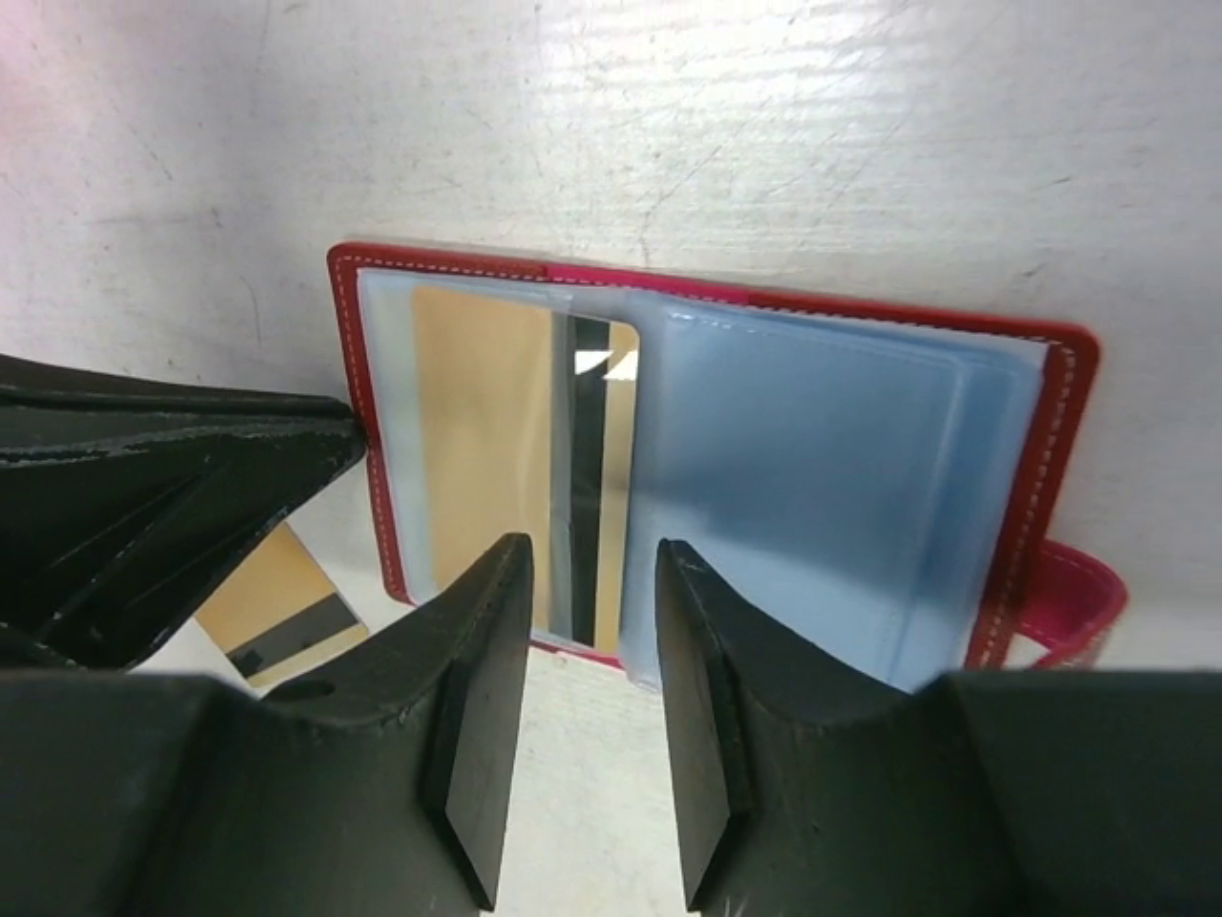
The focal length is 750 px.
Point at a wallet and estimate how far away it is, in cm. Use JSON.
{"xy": [860, 457], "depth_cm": 14.0}
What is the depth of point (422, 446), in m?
0.188
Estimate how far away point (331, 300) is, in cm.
18.7
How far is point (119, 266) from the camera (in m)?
0.215
